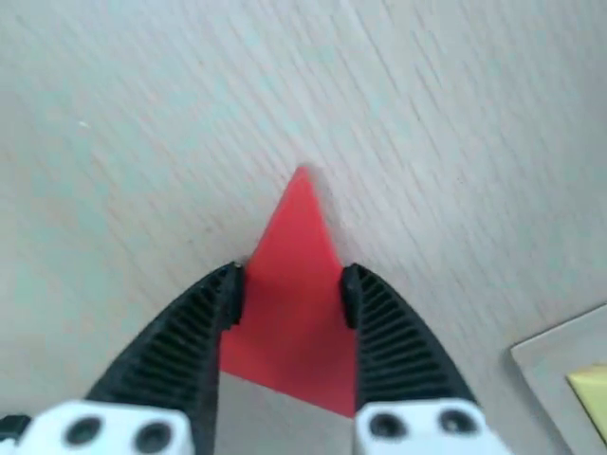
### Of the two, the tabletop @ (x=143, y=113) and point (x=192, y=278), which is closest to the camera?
the tabletop @ (x=143, y=113)

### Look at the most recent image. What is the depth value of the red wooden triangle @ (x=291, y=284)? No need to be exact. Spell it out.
one hundred nineteen millimetres

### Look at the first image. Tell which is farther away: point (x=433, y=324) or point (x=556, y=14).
point (x=433, y=324)

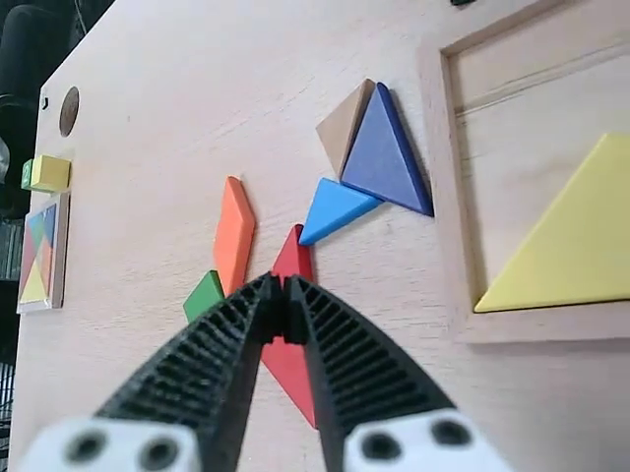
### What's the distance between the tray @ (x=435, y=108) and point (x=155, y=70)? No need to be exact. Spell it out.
two hundred ninety-one millimetres

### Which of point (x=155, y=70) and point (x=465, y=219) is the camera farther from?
point (x=155, y=70)

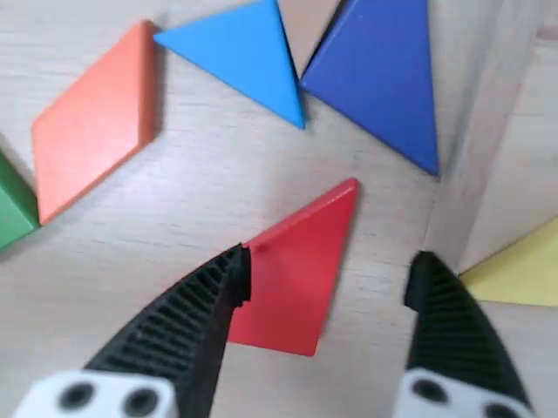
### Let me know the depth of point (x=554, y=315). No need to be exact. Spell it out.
one hundred thirty-eight millimetres

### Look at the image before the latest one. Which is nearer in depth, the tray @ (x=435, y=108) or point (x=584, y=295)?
point (x=584, y=295)

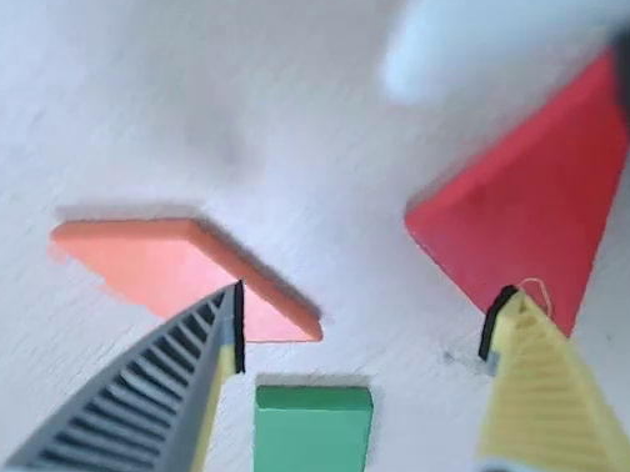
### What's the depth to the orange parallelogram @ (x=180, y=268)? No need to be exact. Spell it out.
one hundred thirty-eight millimetres

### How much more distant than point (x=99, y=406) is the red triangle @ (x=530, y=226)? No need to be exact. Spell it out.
fifty-seven millimetres

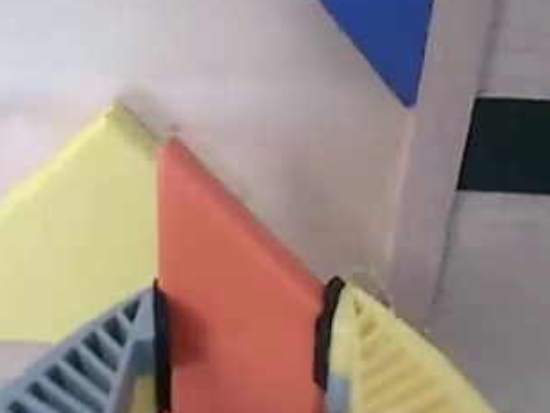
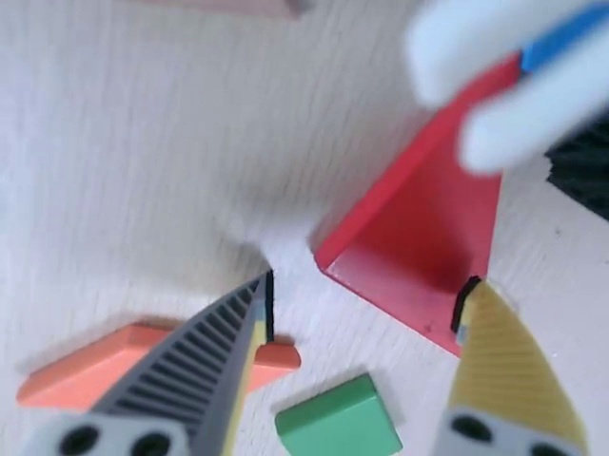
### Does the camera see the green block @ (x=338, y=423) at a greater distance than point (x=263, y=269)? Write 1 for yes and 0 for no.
1

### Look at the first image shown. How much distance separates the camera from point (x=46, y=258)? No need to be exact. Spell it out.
one hundred twenty-three millimetres

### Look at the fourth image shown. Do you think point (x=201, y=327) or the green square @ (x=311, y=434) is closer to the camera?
point (x=201, y=327)

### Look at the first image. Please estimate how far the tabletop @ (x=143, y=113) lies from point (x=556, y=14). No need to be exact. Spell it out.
ninety-five millimetres

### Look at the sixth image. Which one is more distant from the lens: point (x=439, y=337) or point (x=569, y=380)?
point (x=569, y=380)

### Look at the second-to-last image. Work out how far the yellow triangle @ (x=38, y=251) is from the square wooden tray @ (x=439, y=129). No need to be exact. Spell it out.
eighty millimetres

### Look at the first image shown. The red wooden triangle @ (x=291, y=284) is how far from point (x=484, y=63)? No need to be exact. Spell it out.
seventy-two millimetres

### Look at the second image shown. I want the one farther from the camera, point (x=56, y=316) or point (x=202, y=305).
point (x=56, y=316)

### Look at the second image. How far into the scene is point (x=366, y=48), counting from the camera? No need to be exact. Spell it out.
two hundred fifteen millimetres

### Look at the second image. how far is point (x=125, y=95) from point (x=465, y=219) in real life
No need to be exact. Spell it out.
three hundred seventy-five millimetres

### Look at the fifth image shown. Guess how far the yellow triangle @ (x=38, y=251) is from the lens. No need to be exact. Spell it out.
one hundred fifty-eight millimetres

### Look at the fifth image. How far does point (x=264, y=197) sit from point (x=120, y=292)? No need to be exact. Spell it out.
thirty-four millimetres

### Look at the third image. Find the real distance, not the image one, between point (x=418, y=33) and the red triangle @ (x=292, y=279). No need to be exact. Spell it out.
eighty-five millimetres

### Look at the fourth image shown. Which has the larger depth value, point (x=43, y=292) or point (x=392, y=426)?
point (x=392, y=426)

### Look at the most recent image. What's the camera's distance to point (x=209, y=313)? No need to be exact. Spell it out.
one hundred two millimetres

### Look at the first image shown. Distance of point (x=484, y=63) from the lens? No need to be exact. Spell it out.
ninety-seven millimetres

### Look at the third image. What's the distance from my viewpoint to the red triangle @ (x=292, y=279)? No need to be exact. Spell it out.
one hundred thirty-eight millimetres

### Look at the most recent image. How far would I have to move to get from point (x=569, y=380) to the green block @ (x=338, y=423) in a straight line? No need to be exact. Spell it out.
ninety-one millimetres

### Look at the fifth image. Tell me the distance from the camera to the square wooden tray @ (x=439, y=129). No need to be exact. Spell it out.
one hundred forty-eight millimetres

